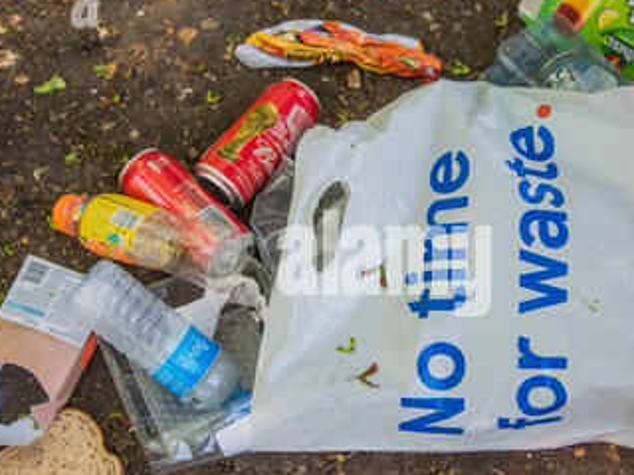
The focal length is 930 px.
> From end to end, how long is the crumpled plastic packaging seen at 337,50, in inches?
~8.3 in
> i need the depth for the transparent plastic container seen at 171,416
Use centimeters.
~84.8 cm
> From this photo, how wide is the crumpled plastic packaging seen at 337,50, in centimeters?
~4.2 cm
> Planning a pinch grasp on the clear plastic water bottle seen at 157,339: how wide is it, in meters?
~0.060 m
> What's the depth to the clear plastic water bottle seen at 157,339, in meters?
~0.833 m
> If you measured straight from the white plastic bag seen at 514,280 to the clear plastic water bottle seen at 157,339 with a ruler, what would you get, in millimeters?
~324 mm
